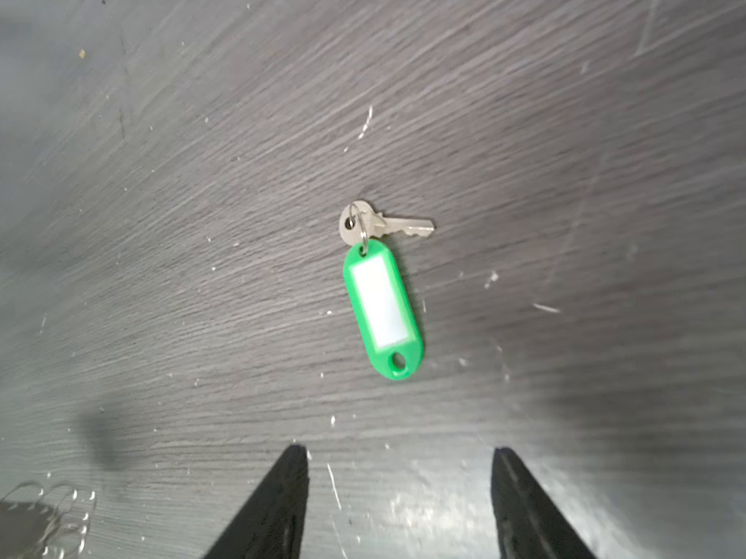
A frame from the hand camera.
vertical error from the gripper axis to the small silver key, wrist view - Up 4 centimeters
